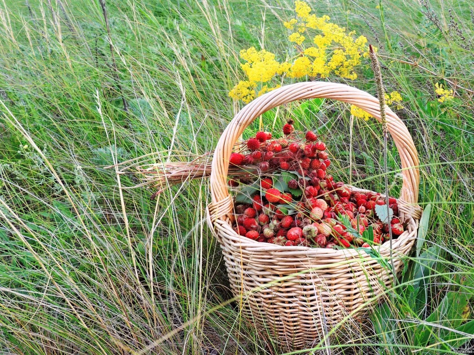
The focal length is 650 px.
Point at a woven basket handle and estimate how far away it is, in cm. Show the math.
Pixel: (302, 94)
Edge pixels: (218, 144), (405, 127)
Apparent size = sqrt((405 - 218)^2 + (144 - 127)^2) = 188 px
Physical size: about 18.2 cm
Distance = focal length * physical size / apparent size = 650 * 18.2 / 188 = 62.9 cm
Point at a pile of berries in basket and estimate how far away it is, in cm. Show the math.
Pixel: (303, 197)
Edge pixels: (230, 164), (395, 237)
Apparent size = sqrt((395 - 230)^2 + (237 - 164)^2) = 180 px
Physical size: about 18.0 cm
Distance = focal length * physical size / apparent size = 650 * 18.0 / 180 = 65.0 cm
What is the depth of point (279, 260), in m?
0.588
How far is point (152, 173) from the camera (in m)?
0.699
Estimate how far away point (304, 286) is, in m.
0.588
